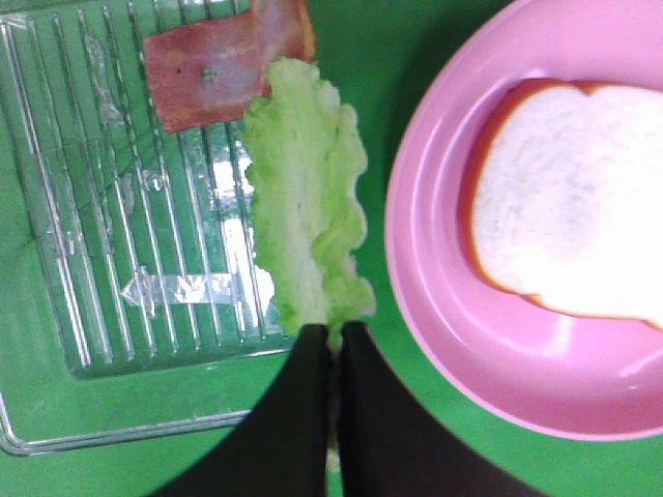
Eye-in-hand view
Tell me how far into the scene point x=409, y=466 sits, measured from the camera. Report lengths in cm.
6.5
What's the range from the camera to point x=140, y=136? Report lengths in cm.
23.3
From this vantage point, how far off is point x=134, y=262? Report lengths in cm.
24.4
